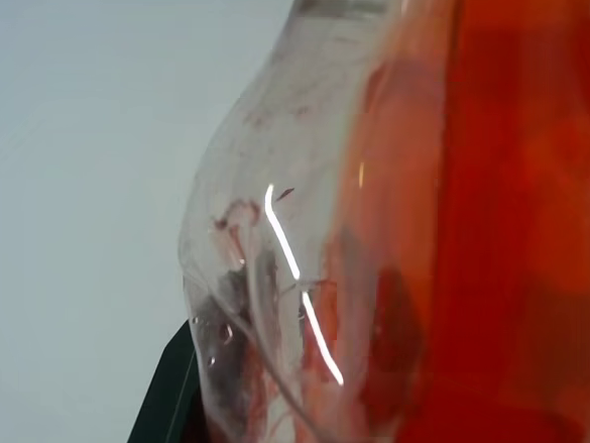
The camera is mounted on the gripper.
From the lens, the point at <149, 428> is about 0.061 metres away.
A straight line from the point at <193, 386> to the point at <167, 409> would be 0.005 metres long.
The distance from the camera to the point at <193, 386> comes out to 0.066 metres.
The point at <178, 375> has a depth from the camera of 0.067 metres.
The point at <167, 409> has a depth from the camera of 0.063 metres.
